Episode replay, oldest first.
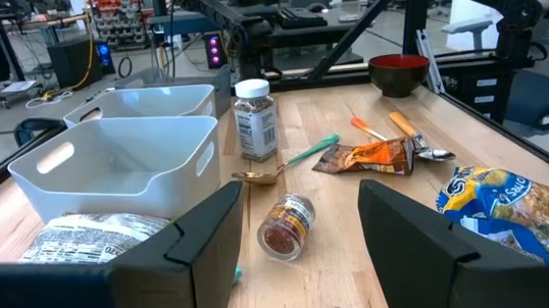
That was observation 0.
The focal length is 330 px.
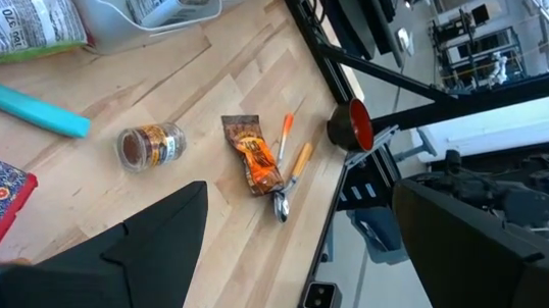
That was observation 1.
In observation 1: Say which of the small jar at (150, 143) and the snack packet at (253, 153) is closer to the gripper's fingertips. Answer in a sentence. It would be the small jar.
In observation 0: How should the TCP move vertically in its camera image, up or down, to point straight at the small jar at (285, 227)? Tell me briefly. Down in the wrist-cam view.
